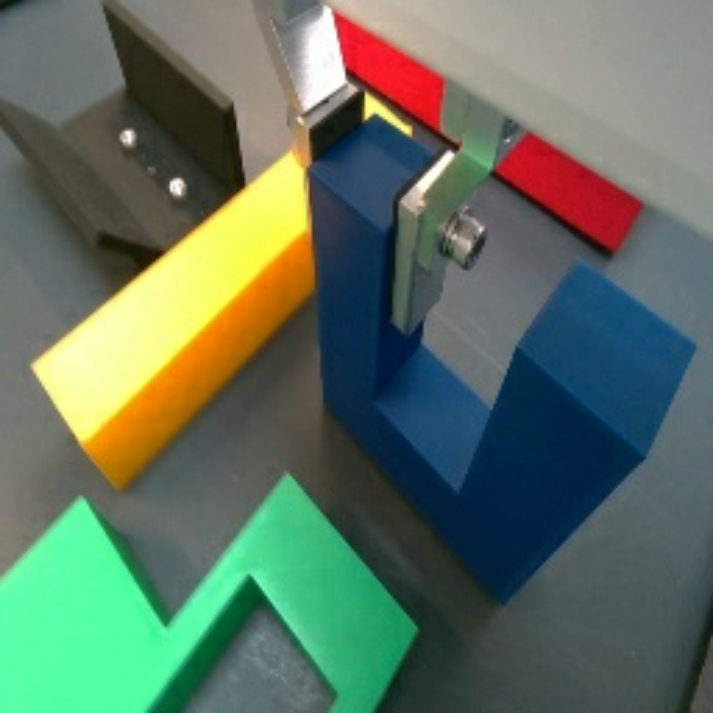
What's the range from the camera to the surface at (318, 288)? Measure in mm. 164 mm.
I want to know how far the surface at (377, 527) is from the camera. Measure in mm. 184 mm.
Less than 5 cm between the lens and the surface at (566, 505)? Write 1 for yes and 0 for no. 0
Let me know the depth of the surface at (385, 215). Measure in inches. 4.8 in.
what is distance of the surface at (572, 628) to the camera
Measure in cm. 17.0 cm.
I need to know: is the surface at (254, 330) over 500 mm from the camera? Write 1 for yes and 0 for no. 0
